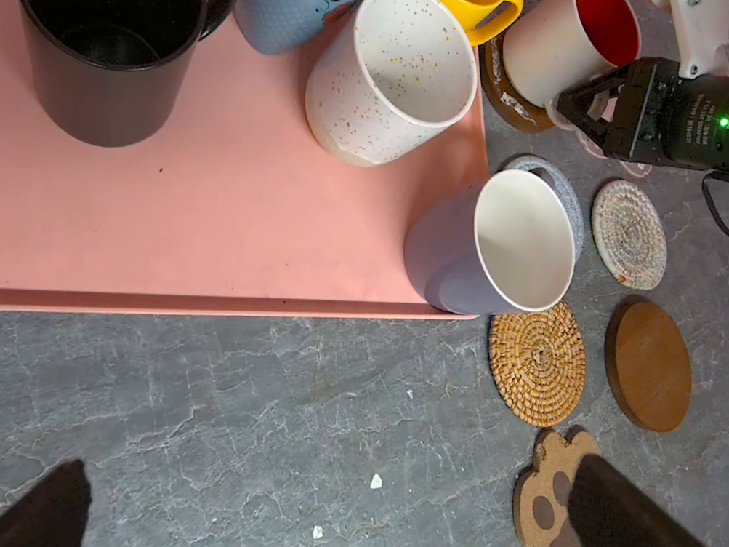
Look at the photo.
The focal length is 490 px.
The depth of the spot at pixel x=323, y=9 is 27.4 centimetres.
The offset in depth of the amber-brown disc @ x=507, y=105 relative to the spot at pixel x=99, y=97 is 22.6 centimetres.
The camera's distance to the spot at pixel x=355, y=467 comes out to 34.7 centimetres.
